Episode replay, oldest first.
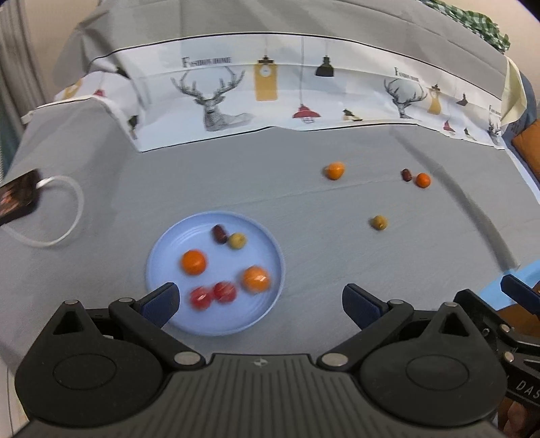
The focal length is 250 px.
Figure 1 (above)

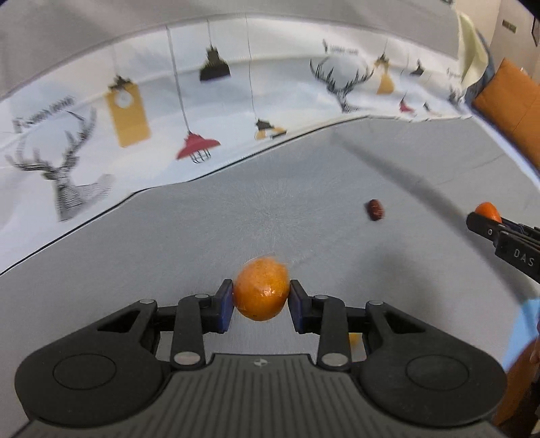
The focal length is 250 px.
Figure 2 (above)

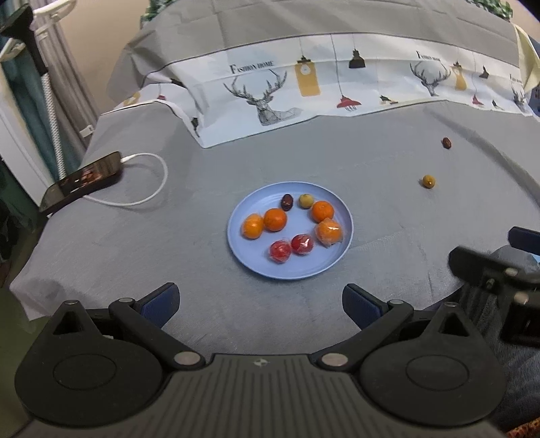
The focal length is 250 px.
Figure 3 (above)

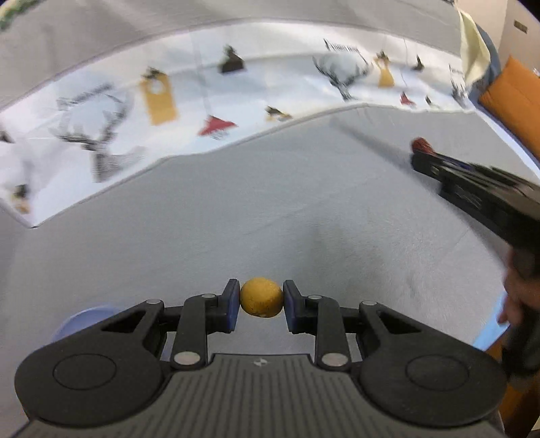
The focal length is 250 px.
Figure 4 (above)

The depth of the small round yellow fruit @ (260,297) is 4.9 inches.
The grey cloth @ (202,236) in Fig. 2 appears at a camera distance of 12.3 inches.
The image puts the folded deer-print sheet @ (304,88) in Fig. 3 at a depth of 26.4 inches.
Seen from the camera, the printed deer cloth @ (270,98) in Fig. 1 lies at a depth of 24.6 inches.
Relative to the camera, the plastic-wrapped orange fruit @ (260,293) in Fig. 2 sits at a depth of 4.9 inches.
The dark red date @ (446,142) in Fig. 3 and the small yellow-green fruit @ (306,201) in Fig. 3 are 17.1 inches apart.
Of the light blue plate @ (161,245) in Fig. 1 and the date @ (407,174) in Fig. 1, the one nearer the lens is the light blue plate.
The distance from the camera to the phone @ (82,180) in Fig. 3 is 12.2 inches.
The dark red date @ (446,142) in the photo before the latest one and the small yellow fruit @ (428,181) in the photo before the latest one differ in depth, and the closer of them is the small yellow fruit.
